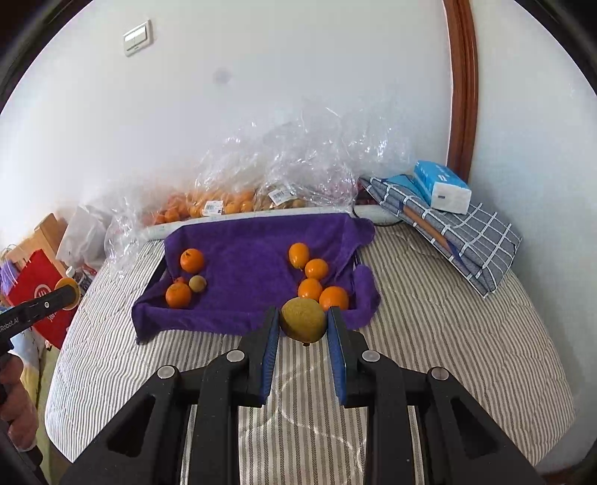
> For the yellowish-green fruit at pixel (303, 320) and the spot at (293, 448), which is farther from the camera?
spot at (293, 448)
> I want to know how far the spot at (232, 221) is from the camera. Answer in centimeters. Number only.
41.4
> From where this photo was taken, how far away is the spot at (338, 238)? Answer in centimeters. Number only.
37.7
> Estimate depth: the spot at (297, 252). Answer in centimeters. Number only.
34.1
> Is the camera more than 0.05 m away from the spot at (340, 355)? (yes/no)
yes
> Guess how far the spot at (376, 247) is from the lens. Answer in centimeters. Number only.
37.8
